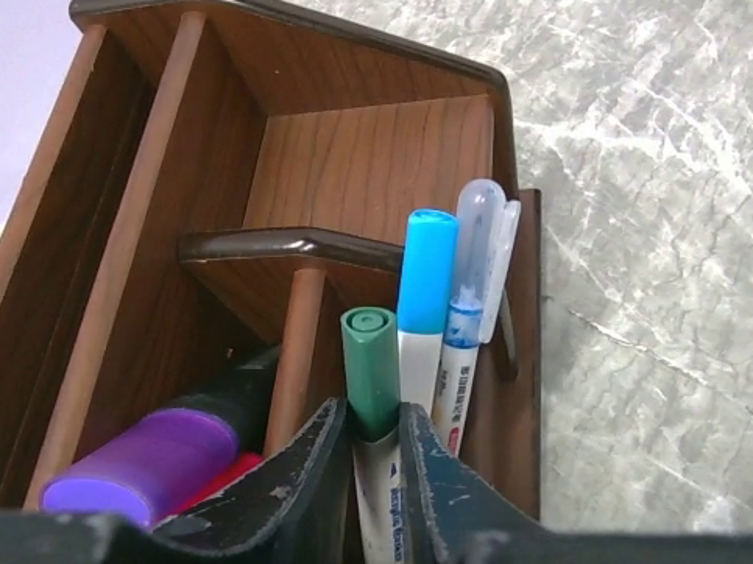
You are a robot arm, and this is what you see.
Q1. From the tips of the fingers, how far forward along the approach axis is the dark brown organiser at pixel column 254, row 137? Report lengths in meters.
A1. Still 0.11 m.

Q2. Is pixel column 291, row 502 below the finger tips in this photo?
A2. Yes.

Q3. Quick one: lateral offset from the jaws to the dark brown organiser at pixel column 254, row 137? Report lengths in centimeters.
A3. Approximately 5 cm left.

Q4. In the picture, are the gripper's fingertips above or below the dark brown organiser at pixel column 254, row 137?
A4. In the picture, the gripper's fingertips are below the dark brown organiser at pixel column 254, row 137.

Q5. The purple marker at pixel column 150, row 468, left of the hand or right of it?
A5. Left!

